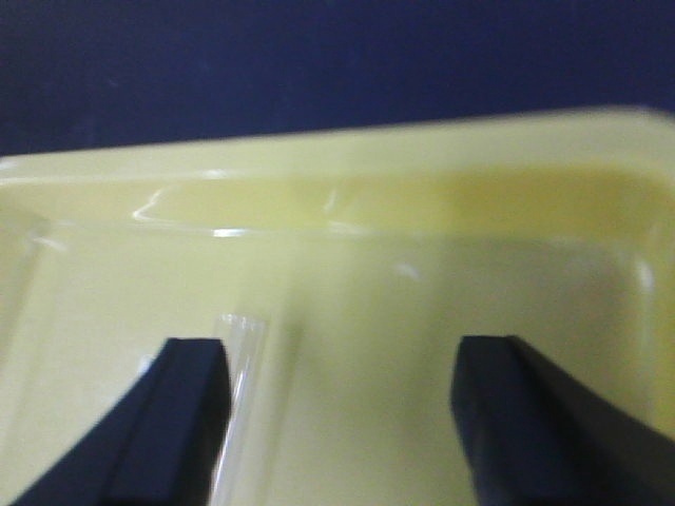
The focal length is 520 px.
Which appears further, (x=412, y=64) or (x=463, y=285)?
(x=412, y=64)

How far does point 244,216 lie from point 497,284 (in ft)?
0.337

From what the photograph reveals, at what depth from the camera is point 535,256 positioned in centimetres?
16.2

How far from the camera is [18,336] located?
266 mm

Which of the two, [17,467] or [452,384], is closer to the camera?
[452,384]

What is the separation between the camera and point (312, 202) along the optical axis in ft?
0.604

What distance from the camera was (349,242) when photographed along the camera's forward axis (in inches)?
7.63

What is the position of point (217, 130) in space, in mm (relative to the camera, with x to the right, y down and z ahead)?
(-56, -53, 253)

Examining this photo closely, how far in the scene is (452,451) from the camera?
0.158 meters

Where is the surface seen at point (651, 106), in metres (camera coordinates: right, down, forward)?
(0.098, -0.041, 0.161)

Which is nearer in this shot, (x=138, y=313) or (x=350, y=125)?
(x=350, y=125)

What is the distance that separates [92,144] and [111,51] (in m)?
0.067

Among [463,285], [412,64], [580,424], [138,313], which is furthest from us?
[138,313]

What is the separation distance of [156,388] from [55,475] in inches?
0.87

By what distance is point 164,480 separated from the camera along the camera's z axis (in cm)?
7.1

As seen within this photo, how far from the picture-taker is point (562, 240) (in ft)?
0.528

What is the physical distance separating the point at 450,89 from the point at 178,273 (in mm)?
140

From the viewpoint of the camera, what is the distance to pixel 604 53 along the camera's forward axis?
173mm

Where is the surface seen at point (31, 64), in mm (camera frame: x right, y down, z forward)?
(-213, -123, 370)

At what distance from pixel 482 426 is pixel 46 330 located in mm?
247

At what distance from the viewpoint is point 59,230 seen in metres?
0.276

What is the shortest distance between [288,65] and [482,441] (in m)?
0.201

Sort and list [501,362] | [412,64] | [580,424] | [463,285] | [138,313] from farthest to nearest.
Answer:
1. [138,313]
2. [412,64]
3. [463,285]
4. [501,362]
5. [580,424]
